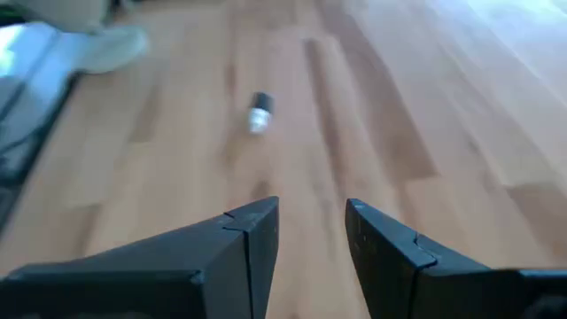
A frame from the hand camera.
How wide do my fingers need to spread to hold the small bottle?
A. 2 centimeters
B. 5 centimeters
A.
Report the depth value at the small bottle.
A. 13 centimeters
B. 30 centimeters
C. 19 centimeters
B.
